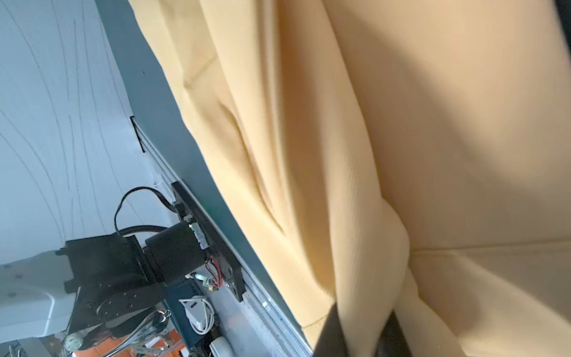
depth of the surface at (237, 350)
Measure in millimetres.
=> about 697 millimetres
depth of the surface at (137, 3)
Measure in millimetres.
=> about 213 millimetres
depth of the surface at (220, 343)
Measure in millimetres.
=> about 771 millimetres
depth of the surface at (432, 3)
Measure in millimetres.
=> about 65 millimetres
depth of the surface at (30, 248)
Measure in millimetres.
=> about 732 millimetres
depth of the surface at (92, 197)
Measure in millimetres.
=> about 736 millimetres
